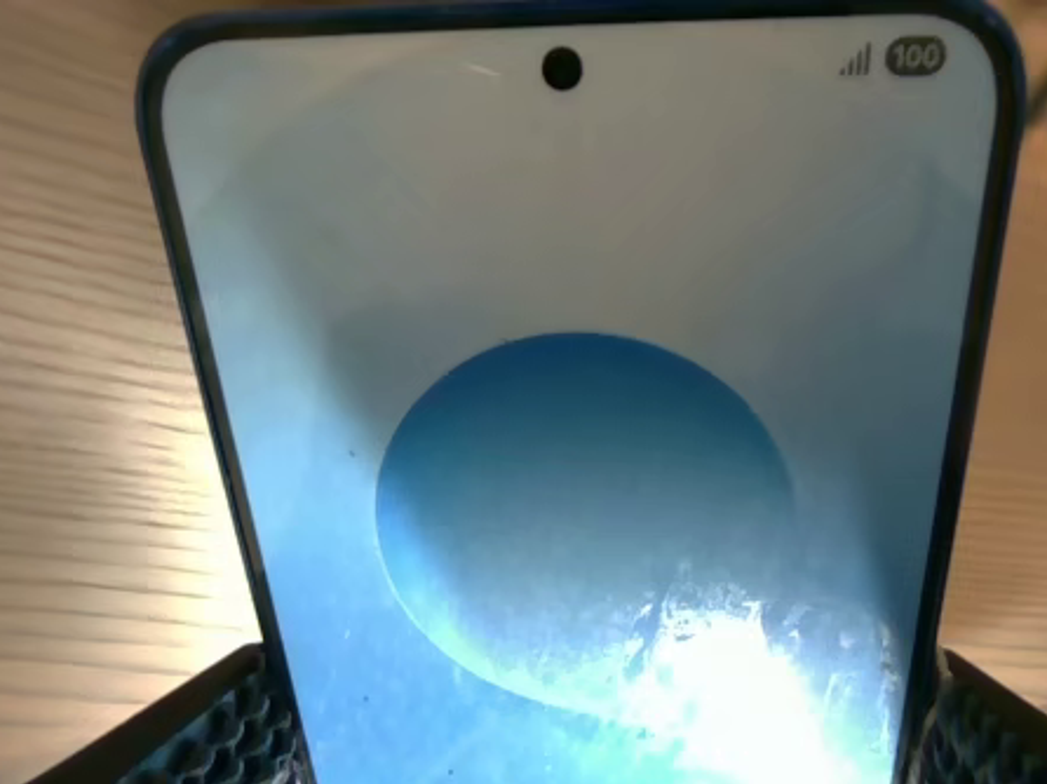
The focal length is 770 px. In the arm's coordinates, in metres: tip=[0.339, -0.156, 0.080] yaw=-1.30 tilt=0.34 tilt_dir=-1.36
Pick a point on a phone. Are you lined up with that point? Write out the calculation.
Phone: pixel (585, 238)
Spot straight below the gripper: (596, 693)
Error right in the picture ≈ 0.000 m
Error up in the picture ≈ 0.056 m
Picture right, in the arm's axes = (cos(yaw), sin(yaw)) = (cos(-1.30), sin(-1.30)) = (0.267, -0.964)
Picture up, in the arm's axes = (-sin(yaw), cos(yaw)) = (0.964, 0.267)
Move = error right · picture right + error up · picture up = 0.000 · (0.267, -0.964) + 0.056 · (0.964, 0.267) = (0.054, 0.015) m
Target = tip + move = (0.339, -0.156) + (0.054, 0.015) = (0.393, -0.141) m
Length of the move = √(0.054² + 0.015²) = 0.056 m
Lined up (within 0.02 m)? 0.056 ≥ 0.02, so no
